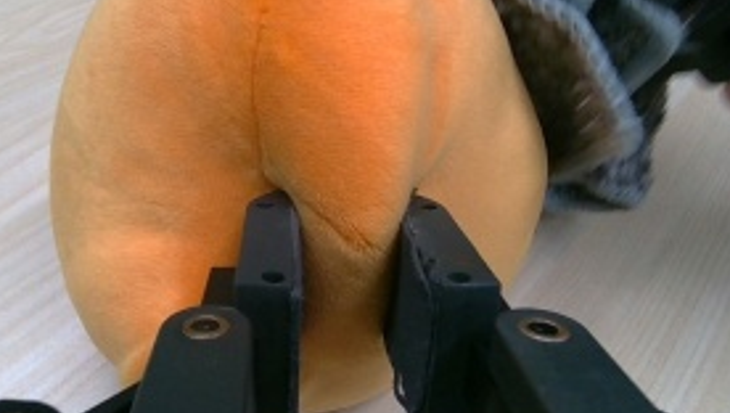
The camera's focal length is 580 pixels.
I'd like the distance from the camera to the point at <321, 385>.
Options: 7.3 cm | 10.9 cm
10.9 cm
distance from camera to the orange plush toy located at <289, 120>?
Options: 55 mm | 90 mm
90 mm
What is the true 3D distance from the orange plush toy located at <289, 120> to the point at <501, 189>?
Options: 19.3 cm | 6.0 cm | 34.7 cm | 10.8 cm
6.0 cm
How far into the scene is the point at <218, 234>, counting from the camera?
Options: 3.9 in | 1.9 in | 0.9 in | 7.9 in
3.9 in
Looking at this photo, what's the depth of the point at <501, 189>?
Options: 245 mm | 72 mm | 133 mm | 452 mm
133 mm
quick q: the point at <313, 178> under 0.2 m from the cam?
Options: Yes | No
Yes
